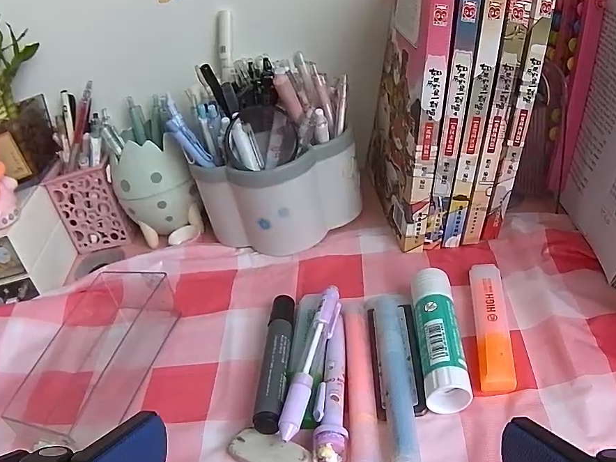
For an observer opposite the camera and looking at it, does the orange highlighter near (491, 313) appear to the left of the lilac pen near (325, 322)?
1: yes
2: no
1: yes
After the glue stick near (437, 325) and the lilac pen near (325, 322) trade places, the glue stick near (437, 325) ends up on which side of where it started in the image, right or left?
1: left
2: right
1: left
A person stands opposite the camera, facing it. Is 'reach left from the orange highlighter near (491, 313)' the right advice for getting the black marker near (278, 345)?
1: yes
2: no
2: no
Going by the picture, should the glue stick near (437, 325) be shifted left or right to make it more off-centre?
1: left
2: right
2: right
